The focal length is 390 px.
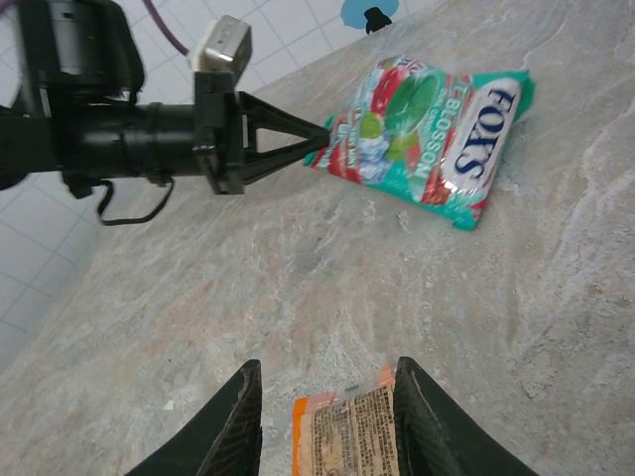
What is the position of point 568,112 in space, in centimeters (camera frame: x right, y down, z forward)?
(17.9, -9.1, 27.8)

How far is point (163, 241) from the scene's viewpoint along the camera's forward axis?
1.720ft

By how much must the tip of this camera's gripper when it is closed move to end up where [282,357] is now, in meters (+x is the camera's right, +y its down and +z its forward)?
(-0.031, 0.053, 0.192)

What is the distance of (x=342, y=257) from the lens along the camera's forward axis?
316 mm

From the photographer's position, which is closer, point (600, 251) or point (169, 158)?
point (600, 251)

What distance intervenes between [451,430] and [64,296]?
690 mm

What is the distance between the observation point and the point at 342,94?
497mm

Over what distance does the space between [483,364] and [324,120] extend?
1.164 feet

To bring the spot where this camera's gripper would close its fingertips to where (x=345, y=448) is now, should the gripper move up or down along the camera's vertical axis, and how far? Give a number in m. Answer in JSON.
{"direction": "down", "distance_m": 0.078}

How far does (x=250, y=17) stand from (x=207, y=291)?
1.535ft

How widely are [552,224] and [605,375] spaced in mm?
93

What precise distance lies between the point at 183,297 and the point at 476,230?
0.301 m

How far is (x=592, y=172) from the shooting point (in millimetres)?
240

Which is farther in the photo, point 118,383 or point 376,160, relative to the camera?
point 118,383

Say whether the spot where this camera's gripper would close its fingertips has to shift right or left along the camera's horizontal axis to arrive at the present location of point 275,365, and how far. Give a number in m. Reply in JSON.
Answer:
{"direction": "left", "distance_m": 0.036}

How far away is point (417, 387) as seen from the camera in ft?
0.249

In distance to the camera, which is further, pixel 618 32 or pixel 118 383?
pixel 118 383

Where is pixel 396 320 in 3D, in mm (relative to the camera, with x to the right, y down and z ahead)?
(49, 54, 253)

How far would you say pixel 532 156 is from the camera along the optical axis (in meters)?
0.273

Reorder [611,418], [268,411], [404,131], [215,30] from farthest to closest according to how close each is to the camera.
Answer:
[215,30] > [404,131] > [268,411] > [611,418]

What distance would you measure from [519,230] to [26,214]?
77.4cm

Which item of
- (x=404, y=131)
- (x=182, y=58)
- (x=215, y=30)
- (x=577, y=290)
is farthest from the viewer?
(x=182, y=58)

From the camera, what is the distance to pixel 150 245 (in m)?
0.540

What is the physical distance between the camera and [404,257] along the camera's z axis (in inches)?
11.07

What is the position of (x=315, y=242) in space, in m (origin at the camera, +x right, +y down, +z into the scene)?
(-0.006, 0.003, 0.347)

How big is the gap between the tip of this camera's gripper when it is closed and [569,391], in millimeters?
146

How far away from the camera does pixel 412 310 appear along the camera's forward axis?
0.823ft
